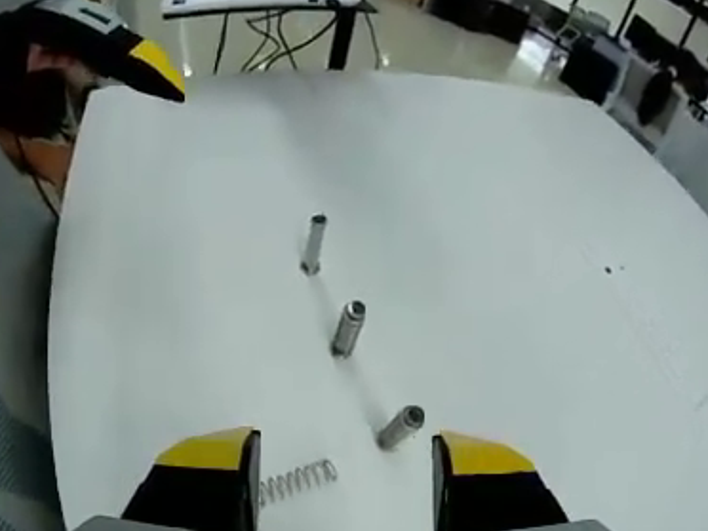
### what is distance of the surface at (393,394) to the camera
Approx. 0.281 meters.

### Please identify which of the surface at (299,80) and the surface at (461,92) is nearest the camera.
The surface at (299,80).

### Quick one: the surface at (42,69) nearer the lens than the surface at (339,185)?
Yes.

